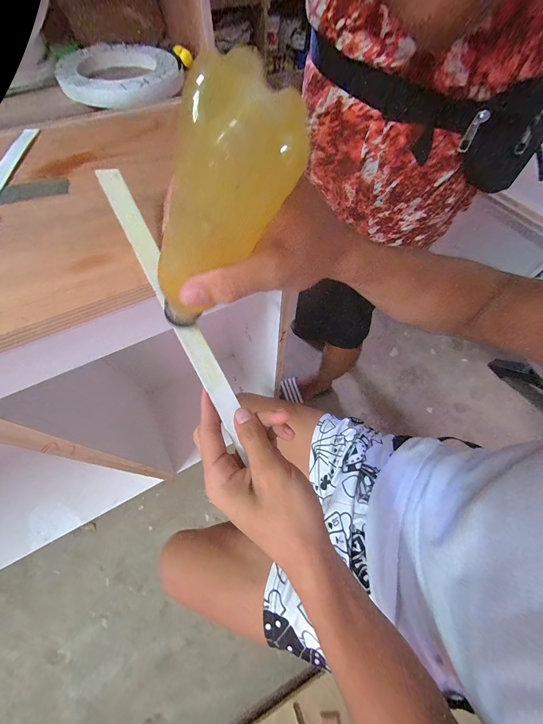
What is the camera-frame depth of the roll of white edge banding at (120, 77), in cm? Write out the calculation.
Opposite edges: (54, 73), (184, 73)
Physical size across the view: about 28.2 cm
Apparent size = 184 - 54 = 130 px
Focal length: about 260 px
Distance = focal length * physical size / apparent size = 260 * 28.2 / 130 = 56.4 cm
